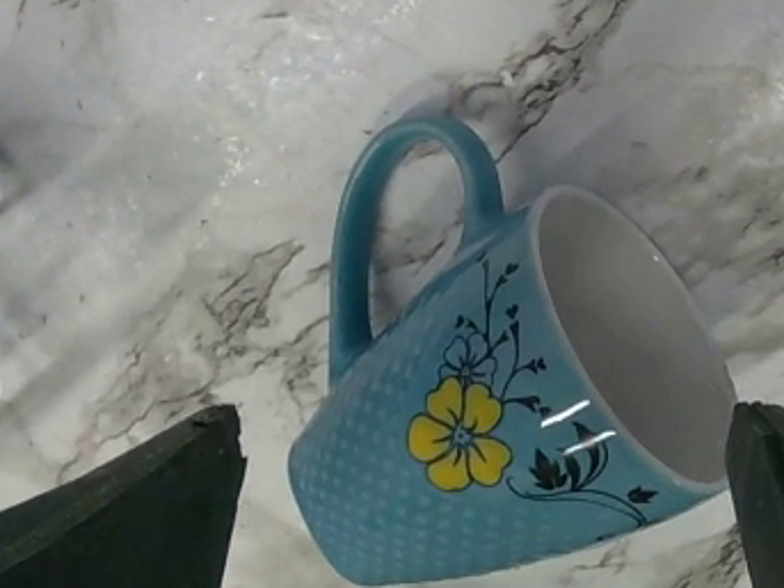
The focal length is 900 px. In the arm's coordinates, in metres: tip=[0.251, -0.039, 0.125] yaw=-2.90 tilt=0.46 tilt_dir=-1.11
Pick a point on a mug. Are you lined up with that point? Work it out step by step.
Mug: pixel (536, 415)
Spot straight below the gripper: (517, 326)
Offset right in the picture ~ 0.004 m
Offset up in the picture ~ -0.016 m
Picture right, in the arm's axes = (cos(yaw), sin(yaw)) = (cos(-2.90), sin(-2.90)) = (-0.971, -0.239)
Picture up, in the arm's axes = (-sin(yaw), cos(yaw)) = (0.239, -0.971)
Move = offset right * picture right + offset up * picture up = 0.004 * (-0.971, -0.239) + (-0.016) * (0.239, -0.971) = (-0.008, 0.015) m
Goal = tip + move = (0.251, -0.039) + (-0.008, 0.015) = (0.243, -0.024) m
Length of the move = sqrt((-0.008)**2 + 0.015**2) = 0.017 m
Lined up (within 0.02 m)? 0.017 < 0.02, so yes
